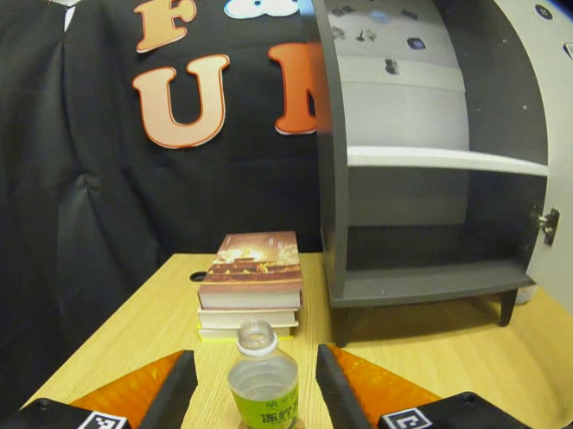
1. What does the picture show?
A gripper with orange and black fingers is in front of a clear bottle with a green label on a wooden table, with a stack of books and an open grey cabinet behind it and a black cloth with orange letters in the background.
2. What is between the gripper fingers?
It is a clear plastic bottle with a green label.
3. Depth of the bottle at column 264, row 386 from the viewer? Use a full sentence.
The distance from the camera to the bottle at column 264, row 386 is 0.166 metres.
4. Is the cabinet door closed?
No, the cabinet door is open.
